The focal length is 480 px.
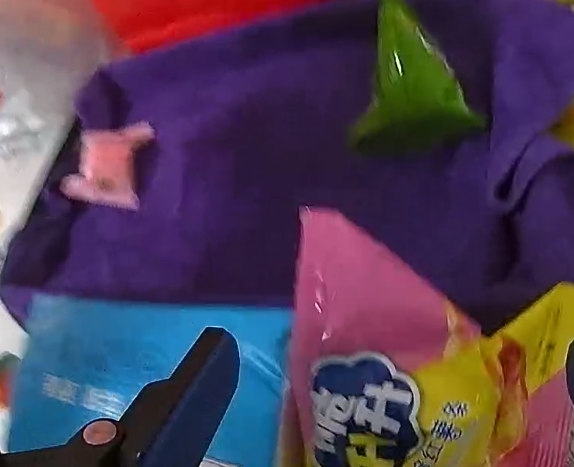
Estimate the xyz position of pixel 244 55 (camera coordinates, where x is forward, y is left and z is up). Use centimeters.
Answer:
(33.1, 3.5, 12.6)

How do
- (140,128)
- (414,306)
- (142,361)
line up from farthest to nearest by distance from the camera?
(140,128) > (142,361) > (414,306)

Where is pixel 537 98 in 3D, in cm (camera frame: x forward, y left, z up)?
(19.2, -11.2, 6.2)

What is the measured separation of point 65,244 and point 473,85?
11.42 inches

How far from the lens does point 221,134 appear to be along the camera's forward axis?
0.312 metres

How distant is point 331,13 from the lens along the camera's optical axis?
0.289 m

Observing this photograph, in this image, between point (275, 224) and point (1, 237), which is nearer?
point (275, 224)

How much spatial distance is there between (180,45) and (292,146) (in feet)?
0.460

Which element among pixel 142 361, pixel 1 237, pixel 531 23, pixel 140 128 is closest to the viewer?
pixel 142 361

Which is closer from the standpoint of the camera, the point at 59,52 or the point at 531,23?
the point at 531,23

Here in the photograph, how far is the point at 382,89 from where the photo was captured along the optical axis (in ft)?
0.741

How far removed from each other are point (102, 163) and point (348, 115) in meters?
0.171

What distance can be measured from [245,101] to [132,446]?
0.275 meters

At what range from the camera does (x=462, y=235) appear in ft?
0.648

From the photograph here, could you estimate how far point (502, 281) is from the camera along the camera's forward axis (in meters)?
0.158

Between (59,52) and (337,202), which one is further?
(59,52)

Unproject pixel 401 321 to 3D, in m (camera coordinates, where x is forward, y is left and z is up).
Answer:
(0.114, -0.027, -0.022)

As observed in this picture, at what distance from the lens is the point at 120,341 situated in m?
0.182

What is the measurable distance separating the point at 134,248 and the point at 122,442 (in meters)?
0.230

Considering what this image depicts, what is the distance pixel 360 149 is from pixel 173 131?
6.02 inches

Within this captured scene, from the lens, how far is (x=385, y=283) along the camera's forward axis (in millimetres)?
120

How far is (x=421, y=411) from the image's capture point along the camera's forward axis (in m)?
0.103

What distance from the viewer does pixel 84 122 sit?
14.27 inches
